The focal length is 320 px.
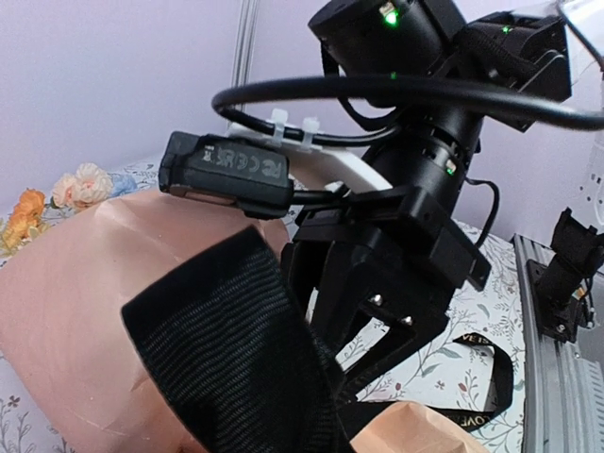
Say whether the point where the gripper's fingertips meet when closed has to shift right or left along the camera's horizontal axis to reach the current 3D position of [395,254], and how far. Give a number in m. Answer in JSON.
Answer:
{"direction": "right", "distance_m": 0.039}

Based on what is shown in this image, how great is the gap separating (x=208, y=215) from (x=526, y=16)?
0.261m

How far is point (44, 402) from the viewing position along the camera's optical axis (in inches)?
4.81

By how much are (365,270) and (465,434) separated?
121mm

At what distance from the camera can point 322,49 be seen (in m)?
0.156

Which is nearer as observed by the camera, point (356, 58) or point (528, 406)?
point (356, 58)

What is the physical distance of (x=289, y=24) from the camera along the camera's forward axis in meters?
0.658

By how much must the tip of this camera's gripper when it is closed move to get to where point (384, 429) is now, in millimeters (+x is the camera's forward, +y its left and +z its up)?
(64, -50, -70)

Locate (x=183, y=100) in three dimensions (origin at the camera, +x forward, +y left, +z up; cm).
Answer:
(64.4, 25.5, 26.7)

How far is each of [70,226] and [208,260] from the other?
162 mm

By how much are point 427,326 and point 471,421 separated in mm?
180

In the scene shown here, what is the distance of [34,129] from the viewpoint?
1.221 feet

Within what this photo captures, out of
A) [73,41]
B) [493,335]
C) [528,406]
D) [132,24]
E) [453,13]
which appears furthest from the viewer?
[132,24]

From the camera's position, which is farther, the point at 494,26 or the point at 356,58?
the point at 494,26

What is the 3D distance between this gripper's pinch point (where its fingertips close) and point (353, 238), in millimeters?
61

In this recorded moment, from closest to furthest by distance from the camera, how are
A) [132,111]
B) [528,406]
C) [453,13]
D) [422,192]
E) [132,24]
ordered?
[422,192]
[453,13]
[528,406]
[132,24]
[132,111]

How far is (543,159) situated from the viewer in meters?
0.504

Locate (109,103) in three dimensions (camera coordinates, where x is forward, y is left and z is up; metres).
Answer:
(0.484, 0.341, 0.213)

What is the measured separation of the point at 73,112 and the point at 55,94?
0.160ft

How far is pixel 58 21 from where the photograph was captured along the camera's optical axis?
1.081 ft

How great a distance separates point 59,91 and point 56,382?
1.541 feet

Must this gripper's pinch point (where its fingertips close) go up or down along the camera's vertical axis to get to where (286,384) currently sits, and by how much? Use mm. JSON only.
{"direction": "up", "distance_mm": 24}

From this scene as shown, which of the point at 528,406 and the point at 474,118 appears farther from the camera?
the point at 528,406

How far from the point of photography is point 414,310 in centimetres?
13.1

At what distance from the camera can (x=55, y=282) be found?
0.470 feet

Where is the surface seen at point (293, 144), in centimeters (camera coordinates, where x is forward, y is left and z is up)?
(12.0, 0.2, 2.9)

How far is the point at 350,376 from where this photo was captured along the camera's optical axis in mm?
137
